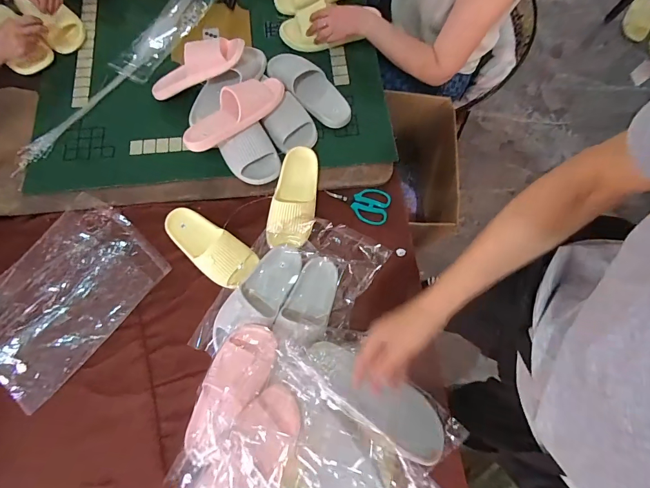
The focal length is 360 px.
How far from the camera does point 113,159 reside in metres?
0.844

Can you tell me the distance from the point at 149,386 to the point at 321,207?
53.3 cm

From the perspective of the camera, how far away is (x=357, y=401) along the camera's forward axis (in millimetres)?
648

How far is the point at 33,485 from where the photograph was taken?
682mm

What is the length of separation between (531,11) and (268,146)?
2.924ft

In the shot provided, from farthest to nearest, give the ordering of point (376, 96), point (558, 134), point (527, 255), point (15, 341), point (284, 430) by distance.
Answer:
point (558, 134) → point (376, 96) → point (15, 341) → point (284, 430) → point (527, 255)

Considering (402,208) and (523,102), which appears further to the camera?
(523,102)

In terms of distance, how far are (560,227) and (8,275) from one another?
97.2 cm

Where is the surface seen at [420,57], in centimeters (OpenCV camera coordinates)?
(23.3, -46.5, 89.0)

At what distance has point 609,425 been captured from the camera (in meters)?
0.291

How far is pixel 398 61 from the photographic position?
91.0cm

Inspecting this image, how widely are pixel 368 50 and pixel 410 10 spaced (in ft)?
0.446

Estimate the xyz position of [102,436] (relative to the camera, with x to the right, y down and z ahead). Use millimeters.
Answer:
(-448, 385, 711)

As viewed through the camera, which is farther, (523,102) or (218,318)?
(523,102)

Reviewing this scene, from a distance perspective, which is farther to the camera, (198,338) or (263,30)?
(263,30)

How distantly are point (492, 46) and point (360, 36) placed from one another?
0.407m

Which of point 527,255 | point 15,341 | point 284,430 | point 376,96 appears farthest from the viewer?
point 376,96

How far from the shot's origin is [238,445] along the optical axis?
1.903 ft

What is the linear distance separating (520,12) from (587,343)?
3.648ft

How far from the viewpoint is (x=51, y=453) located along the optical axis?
0.695 metres

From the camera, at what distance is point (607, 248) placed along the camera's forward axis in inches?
16.05

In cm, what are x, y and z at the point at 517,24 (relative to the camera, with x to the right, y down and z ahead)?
(56.2, -64.6, 107.1)

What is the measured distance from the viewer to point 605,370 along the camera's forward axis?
0.298 m
